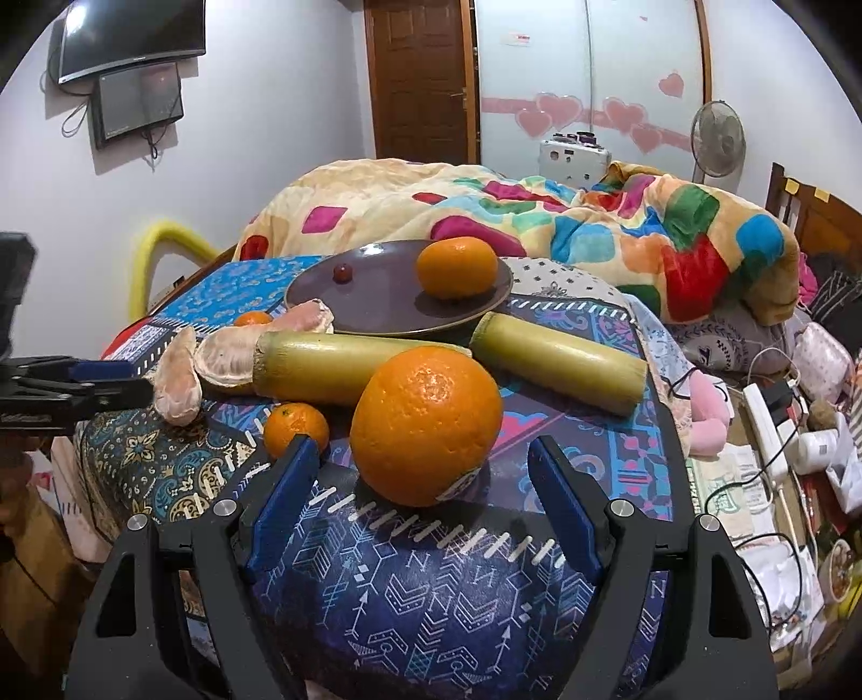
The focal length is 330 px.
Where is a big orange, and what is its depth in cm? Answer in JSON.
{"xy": [429, 412], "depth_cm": 11.0}
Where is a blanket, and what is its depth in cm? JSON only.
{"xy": [683, 246], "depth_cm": 46.1}
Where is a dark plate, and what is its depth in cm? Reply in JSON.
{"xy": [384, 300], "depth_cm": 28.1}
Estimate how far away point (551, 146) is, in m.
1.347
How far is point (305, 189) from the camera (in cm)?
72.3
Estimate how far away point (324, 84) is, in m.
1.671
